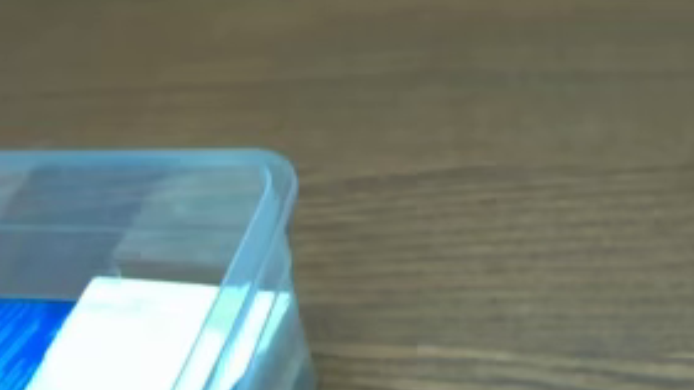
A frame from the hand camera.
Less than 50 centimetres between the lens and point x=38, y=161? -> yes
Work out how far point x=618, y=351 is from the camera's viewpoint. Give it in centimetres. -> 30.2
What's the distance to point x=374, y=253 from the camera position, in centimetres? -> 37.4
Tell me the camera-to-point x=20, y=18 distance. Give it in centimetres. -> 69.0
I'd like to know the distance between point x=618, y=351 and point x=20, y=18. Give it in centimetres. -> 58.0
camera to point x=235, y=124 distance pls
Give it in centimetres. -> 48.6
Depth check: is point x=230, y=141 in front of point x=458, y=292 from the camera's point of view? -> no
